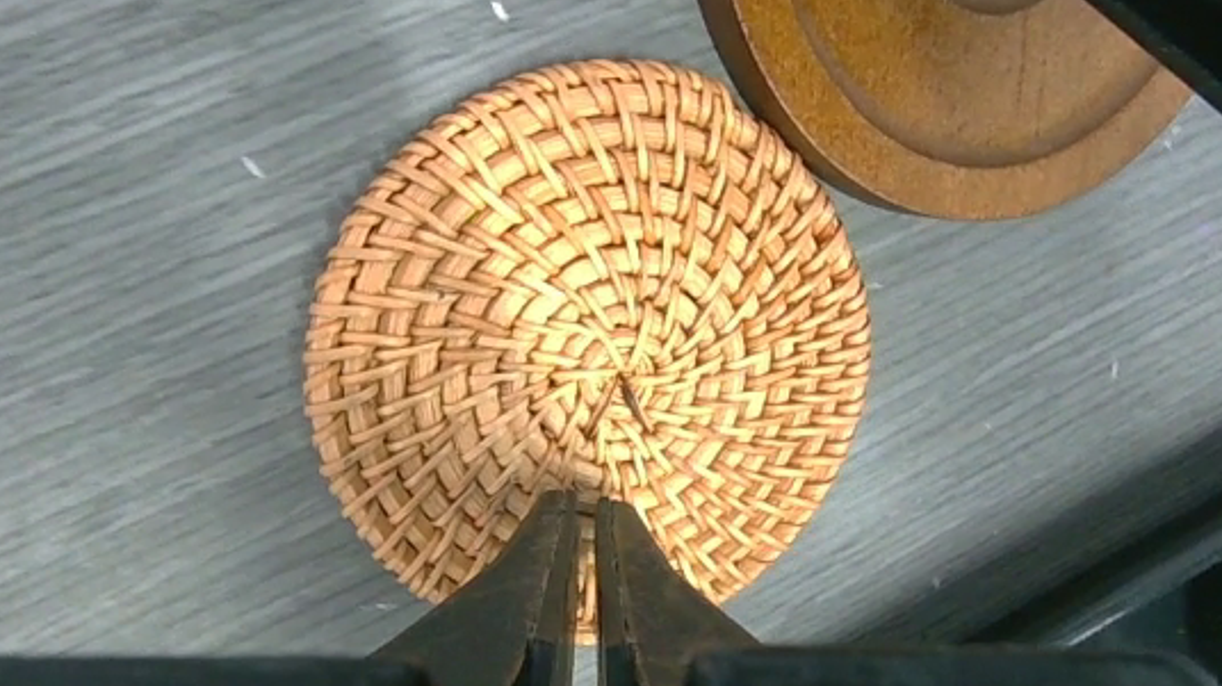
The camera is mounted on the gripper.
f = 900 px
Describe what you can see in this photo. A round, tan woven mat lies on a grey surface with a streaky grain. Part of a round brown wooden object shows at the upper right, and a dark gripper reaches in from the bottom edge over the mat.
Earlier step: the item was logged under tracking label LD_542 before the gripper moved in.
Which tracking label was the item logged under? LD_542
What's the range from the camera to the round orange woven coaster seen at (593, 295) (millimeters)? Roughly is fine. It's about 142 mm away.
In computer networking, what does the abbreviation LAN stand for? Local area network
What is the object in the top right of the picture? A round brown wooden piece
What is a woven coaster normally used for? It goes under a cup or glass to protect the surface below.
Tell me if the round orange woven coaster seen at (593, 295) would slide into a 200 mm opening without touching the sides. Return a boolean. True
